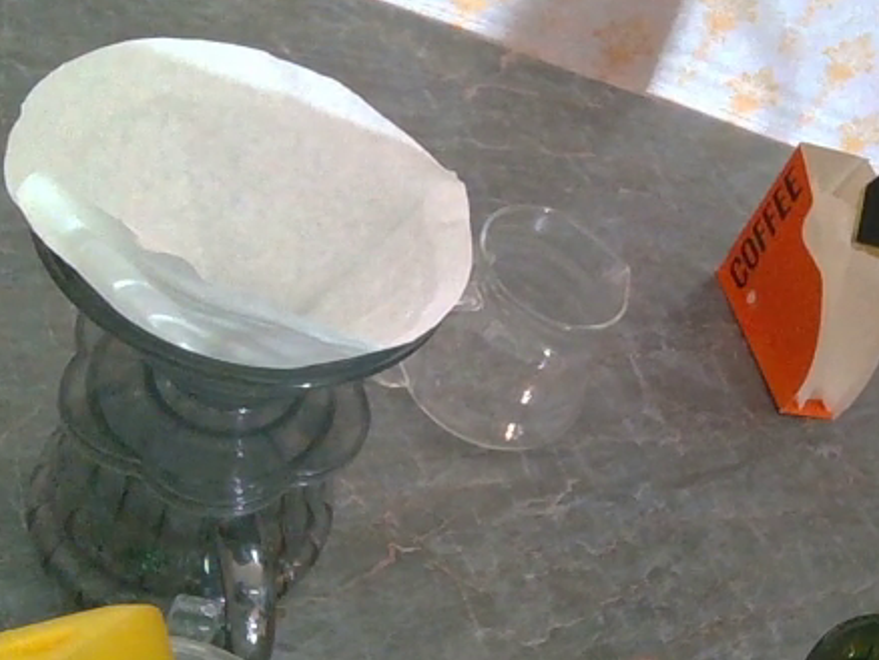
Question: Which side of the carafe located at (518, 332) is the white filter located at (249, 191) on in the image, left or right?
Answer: left

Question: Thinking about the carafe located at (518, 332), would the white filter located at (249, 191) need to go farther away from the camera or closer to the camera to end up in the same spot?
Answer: farther

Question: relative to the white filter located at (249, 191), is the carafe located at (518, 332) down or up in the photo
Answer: down

